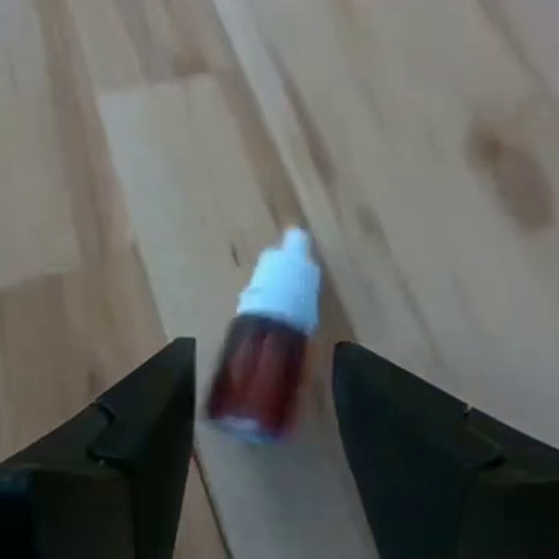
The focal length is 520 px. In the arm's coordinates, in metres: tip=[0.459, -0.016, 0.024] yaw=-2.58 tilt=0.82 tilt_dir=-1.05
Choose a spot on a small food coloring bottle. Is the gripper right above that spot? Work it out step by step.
Small food coloring bottle: at (261, 361)
Going straight down, the gripper lands at: (275, 368)
Error right in the image ≈ -0.004 m
Error up in the image ≈ 0.000 m
Image right, in the arm's axes = (cos(yaw), sin(yaw)) = (cos(-2.58), sin(-2.58)) = (-0.846, -0.533)
Image up, in the arm's axes = (-sin(yaw), cos(yaw)) = (0.533, -0.846)
Move = error right * image right + error up * image up = -0.004 * (-0.846, -0.533) + 0.000 * (0.533, -0.846) = (0.003, 0.002) m
Target = tip + move = (0.459, -0.016) + (0.003, 0.002) = (0.462, -0.014) m
Length of the move = sqrt(0.003^2 + 0.002^2) = 0.004 m
Lined up (within 0.02 m)? 0.004 < 0.02, so yes
